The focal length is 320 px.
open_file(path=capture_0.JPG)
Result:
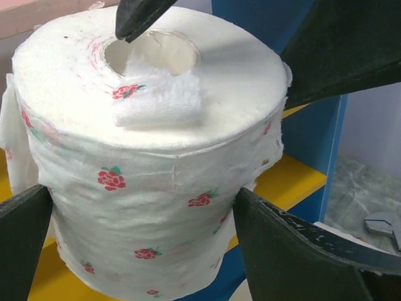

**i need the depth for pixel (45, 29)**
127 mm

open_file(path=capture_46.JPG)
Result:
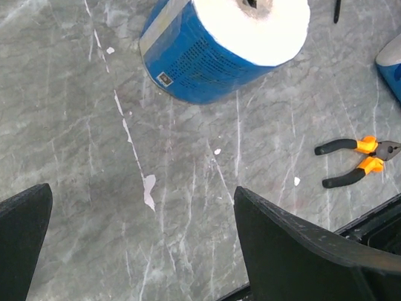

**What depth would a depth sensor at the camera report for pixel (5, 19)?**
246 mm

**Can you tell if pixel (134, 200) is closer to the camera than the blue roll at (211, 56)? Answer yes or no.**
no

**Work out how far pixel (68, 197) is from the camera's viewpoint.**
253 mm

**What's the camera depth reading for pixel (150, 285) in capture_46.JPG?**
278 mm

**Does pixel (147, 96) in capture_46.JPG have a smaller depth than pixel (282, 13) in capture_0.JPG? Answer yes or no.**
yes

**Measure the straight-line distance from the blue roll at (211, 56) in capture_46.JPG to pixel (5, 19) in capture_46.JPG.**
174 mm

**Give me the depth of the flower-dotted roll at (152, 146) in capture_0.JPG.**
90 mm

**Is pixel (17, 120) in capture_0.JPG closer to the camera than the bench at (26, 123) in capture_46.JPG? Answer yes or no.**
yes

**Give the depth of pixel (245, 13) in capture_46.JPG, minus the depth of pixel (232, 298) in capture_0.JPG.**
-96 mm

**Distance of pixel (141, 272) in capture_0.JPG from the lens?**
135 mm

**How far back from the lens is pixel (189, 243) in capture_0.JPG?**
132 mm

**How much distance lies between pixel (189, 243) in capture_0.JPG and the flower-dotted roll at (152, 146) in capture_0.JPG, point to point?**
58 mm

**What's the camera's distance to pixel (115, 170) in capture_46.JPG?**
276 mm

